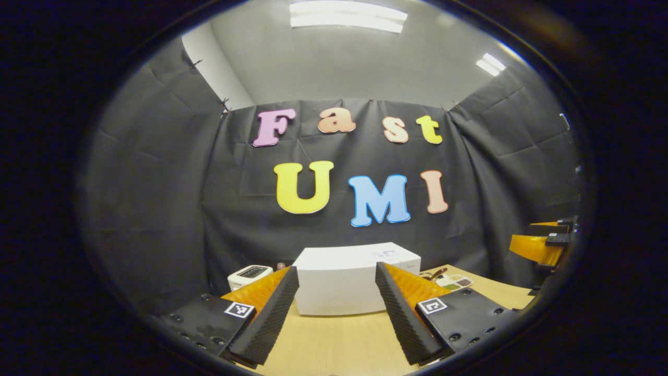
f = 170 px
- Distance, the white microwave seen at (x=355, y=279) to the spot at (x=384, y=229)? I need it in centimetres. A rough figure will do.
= 50
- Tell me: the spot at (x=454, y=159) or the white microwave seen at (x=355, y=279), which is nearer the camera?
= white microwave seen at (x=355, y=279)
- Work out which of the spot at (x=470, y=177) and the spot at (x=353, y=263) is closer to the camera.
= spot at (x=353, y=263)
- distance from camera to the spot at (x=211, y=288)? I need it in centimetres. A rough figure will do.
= 68
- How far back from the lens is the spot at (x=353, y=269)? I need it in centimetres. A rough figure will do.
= 47
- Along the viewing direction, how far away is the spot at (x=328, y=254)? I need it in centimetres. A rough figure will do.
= 64
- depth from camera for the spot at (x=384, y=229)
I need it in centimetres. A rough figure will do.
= 91
